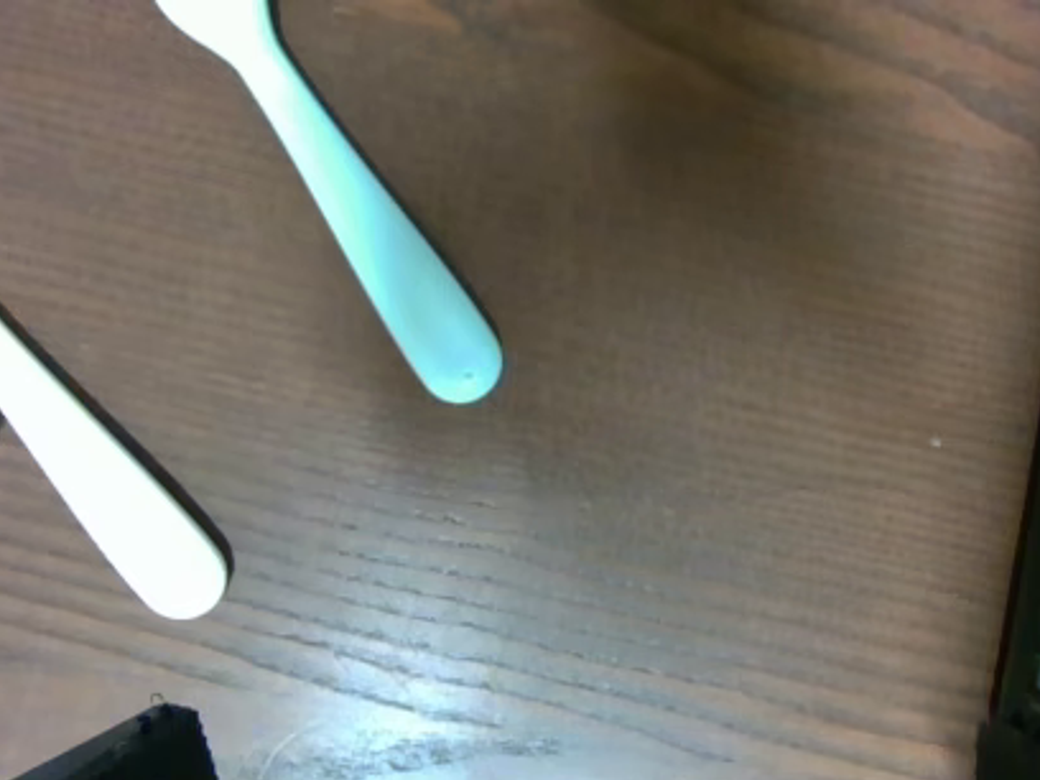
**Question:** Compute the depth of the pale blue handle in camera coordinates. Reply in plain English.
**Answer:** 21.4 cm, roughly.

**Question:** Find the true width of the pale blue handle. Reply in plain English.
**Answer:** My estimate is 1.8 cm.

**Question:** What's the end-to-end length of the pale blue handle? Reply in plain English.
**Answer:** Around 10.2 cm, longest side.

